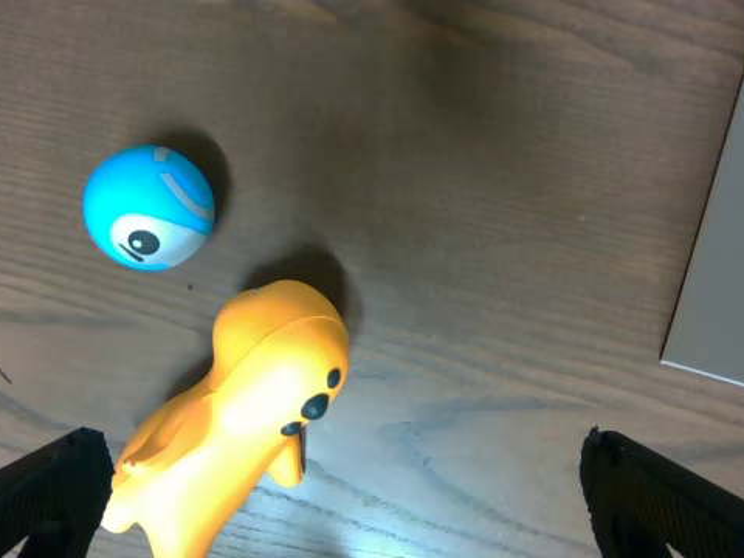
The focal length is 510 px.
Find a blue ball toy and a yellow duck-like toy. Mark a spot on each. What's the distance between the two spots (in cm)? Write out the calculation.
Blue ball toy: at (148, 208), depth ≈ 21.6 cm
Yellow duck-like toy: at (220, 436), depth ≈ 20.9 cm
Offset in the image plane ≈ 10.1 cm
Depth offset = 21.6 - 20.9 = 0.7 cm
Total distance = √(offset in the image plane² + depth offset²) = √(10.1² + 0.7²) = 10.1 cm
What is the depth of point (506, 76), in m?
0.27
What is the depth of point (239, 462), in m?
0.21
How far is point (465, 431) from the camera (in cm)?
27.2
